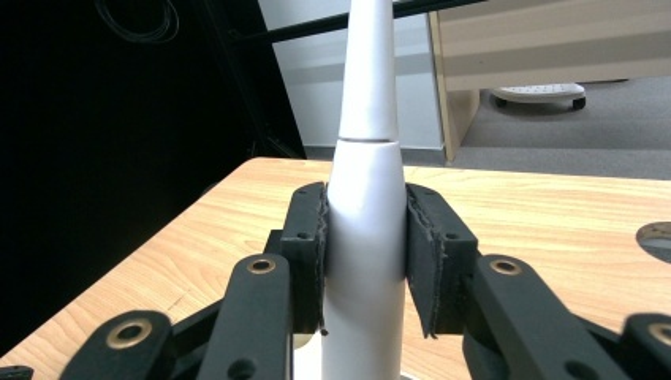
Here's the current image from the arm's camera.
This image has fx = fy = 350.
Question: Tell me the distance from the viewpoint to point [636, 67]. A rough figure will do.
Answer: around 96 cm

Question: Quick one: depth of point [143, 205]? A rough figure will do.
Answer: around 121 cm

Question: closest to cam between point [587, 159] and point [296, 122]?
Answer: point [587, 159]

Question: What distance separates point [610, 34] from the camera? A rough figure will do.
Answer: around 95 cm

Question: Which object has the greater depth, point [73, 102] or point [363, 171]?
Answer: point [73, 102]

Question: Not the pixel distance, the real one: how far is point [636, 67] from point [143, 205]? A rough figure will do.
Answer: around 160 cm

